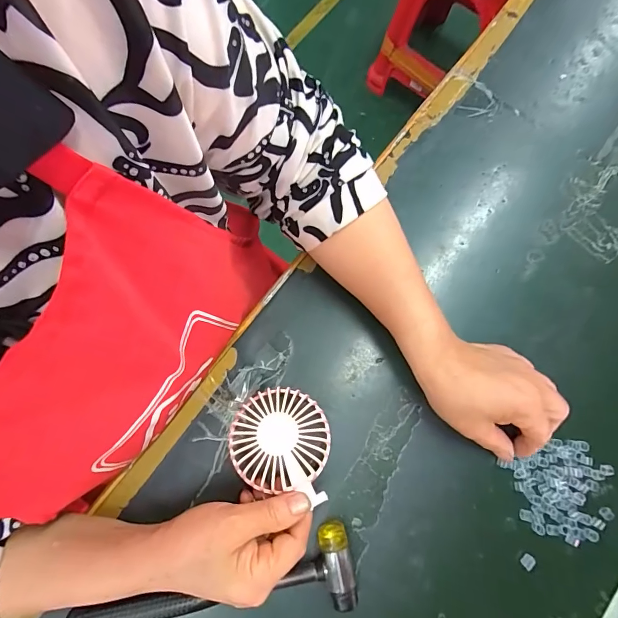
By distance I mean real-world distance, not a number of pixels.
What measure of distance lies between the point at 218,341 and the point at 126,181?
0.166 metres

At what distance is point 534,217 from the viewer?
39.5 cm

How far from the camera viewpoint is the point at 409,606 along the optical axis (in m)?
0.316

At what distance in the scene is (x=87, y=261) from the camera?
7.84 inches

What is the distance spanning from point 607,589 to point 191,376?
1.297 feet

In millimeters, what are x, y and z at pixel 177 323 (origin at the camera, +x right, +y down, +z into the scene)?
(-96, 11, 270)

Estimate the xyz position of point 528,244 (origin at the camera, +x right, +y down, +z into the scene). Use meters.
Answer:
(0.226, -0.066, 0.387)

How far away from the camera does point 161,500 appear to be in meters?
0.338

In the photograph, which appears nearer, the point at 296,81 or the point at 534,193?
the point at 296,81

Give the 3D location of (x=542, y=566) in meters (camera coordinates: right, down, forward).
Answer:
(0.201, 0.222, 0.319)

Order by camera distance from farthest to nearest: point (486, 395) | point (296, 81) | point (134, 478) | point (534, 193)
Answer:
point (534, 193) → point (134, 478) → point (486, 395) → point (296, 81)

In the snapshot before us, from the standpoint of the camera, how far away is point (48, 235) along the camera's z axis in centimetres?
18.7

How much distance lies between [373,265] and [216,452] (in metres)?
0.222

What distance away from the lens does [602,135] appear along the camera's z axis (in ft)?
1.357

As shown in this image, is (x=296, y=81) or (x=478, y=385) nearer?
(x=296, y=81)

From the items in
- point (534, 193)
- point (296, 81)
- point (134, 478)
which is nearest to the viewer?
point (296, 81)

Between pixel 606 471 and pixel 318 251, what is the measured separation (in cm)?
32.6

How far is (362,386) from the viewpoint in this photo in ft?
1.178

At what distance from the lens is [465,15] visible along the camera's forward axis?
1206 millimetres

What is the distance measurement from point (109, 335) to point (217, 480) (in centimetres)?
18.5

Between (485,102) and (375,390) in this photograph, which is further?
(485,102)

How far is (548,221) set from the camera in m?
0.395

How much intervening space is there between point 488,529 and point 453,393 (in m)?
0.139
